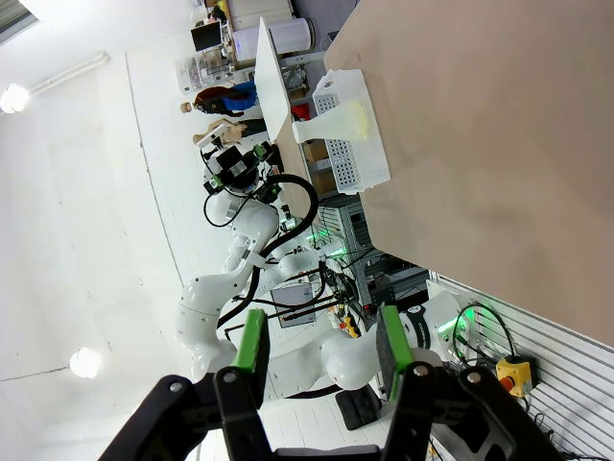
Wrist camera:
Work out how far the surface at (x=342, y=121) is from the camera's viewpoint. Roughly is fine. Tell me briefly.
The camera is separated from the surface at (x=342, y=121) by 77 centimetres.
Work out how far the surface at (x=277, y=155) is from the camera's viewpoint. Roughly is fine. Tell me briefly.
The camera is separated from the surface at (x=277, y=155) by 243 centimetres.
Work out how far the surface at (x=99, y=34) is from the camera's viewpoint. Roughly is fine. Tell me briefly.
The camera is separated from the surface at (x=99, y=34) by 323 centimetres.
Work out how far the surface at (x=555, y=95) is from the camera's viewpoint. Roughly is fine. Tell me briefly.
The camera is separated from the surface at (x=555, y=95) by 28 centimetres.
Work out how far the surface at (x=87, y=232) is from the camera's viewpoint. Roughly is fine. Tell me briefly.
The camera is separated from the surface at (x=87, y=232) by 366 centimetres.
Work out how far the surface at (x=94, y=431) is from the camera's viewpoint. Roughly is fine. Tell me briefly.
The camera is separated from the surface at (x=94, y=431) by 307 centimetres.
